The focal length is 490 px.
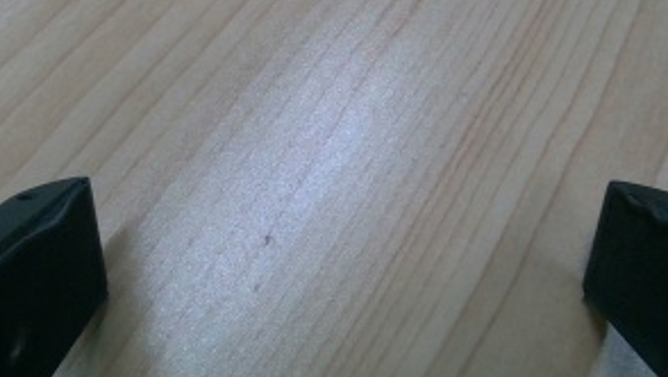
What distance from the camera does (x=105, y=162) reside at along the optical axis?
4.11 inches

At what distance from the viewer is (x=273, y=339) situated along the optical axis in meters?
0.092

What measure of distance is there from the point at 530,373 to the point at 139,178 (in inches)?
3.42

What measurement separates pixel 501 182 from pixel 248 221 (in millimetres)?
54

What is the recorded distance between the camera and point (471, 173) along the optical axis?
0.355 ft

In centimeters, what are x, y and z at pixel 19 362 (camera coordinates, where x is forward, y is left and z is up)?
(6.2, 4.2, -2.3)

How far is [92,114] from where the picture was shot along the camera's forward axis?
0.109m

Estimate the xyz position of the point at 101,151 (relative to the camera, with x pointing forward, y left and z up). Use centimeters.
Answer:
(10.5, 5.1, 0.8)

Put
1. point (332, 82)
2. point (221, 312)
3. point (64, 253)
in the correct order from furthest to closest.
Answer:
point (332, 82) > point (221, 312) > point (64, 253)

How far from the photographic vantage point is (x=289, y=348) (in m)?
0.091

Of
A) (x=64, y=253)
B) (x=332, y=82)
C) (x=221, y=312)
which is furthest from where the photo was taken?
(x=332, y=82)

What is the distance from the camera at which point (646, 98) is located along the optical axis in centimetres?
11.9

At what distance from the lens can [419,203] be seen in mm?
105

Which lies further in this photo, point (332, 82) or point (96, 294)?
point (332, 82)

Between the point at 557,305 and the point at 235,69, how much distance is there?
0.086 meters

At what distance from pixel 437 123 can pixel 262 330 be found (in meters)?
0.059

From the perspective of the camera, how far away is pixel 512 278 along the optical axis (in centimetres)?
9.9

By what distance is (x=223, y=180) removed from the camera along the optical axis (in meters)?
0.104

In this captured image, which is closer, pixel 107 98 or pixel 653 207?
pixel 653 207

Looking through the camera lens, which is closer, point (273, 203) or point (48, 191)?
point (48, 191)

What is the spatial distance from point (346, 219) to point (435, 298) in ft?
0.077

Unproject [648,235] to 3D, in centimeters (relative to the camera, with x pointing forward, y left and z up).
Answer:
(7.5, -4.7, -0.7)
